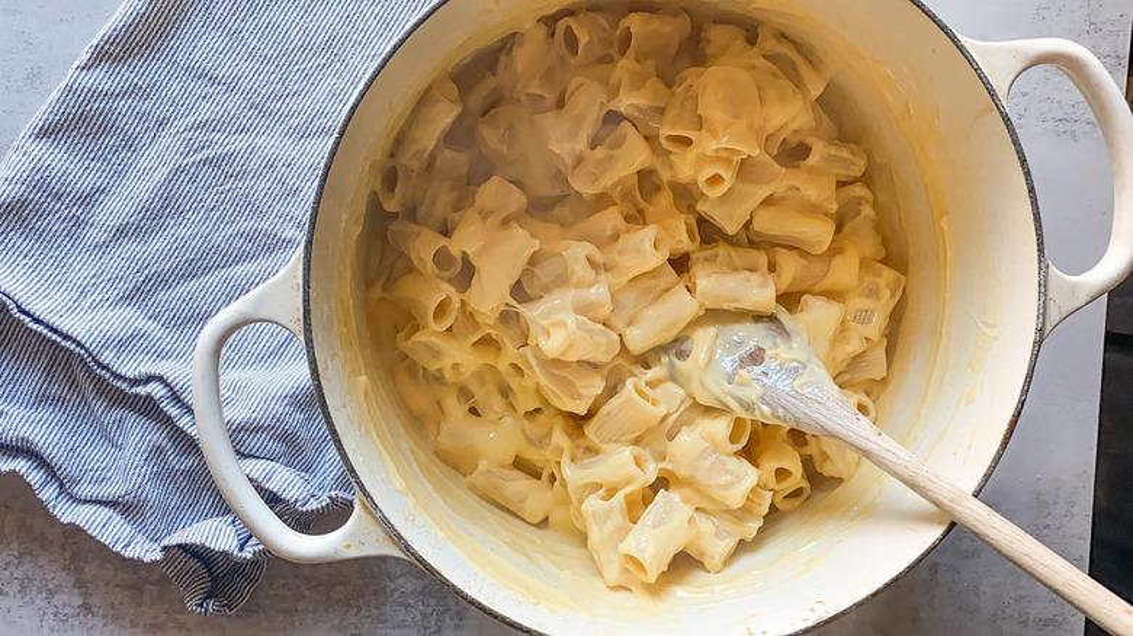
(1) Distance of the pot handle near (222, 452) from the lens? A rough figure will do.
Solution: 478mm.
